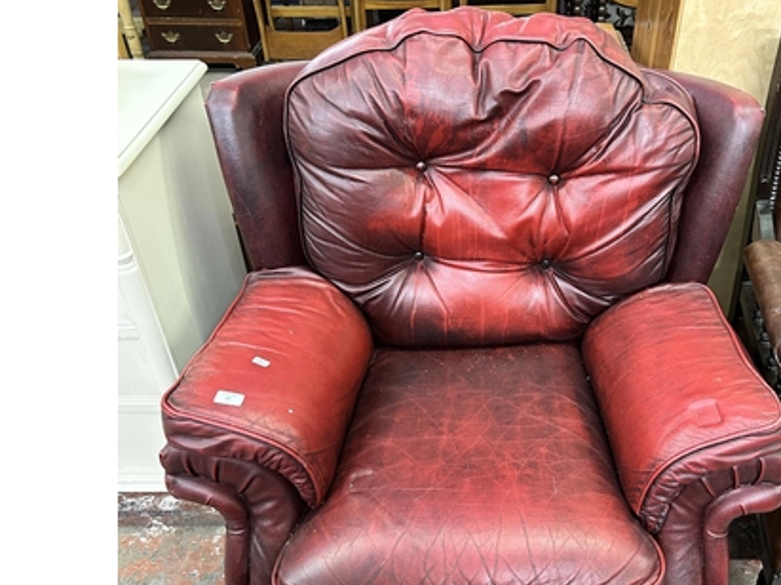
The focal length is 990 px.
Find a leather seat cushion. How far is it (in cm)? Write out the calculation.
Pixel: (474, 515)
Edge pixels: (284, 553), (618, 485)
Apparent size = sqrt((618 - 284)^2 + (553 - 485)^2) = 341 px
Physical size ≈ 47.0 cm
Depth = focal length * physical size / apparent size = 990 * 47.0 / 341 = 136.5 cm
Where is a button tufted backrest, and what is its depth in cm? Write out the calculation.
Pixel: (487, 175)
Edge pixels: (293, 168), (685, 179)
Apparent size = sqrt((685 - 293)^2 + (179 - 168)^2) = 392 px
Physical size ≈ 63.6 cm
Depth = focal length * physical size / apparent size = 990 * 63.6 / 392 = 160.6 cm
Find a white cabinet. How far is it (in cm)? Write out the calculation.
Pixel: (164, 247)
Edge pixels: (152, 487), (175, 61)
Apparent size = sqrt((175 - 152)^2 + (487 - 61)^2) = 427 px
Physical size ≈ 76.8 cm
Depth = focal length * physical size / apparent size = 990 * 76.8 / 427 = 178.1 cm
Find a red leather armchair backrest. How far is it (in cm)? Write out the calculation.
Pixel: (272, 166)
Edge pixels: (219, 154), (751, 158)
Apparent size = sqrt((751 - 219)^2 + (158 - 154)^2) = 532 px
Physical size ≈ 86.1 cm
Depth = focal length * physical size / apparent size = 990 * 86.1 / 532 = 160.2 cm
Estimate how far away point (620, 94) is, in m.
1.574
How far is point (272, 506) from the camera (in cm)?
138.8
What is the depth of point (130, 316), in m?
1.708
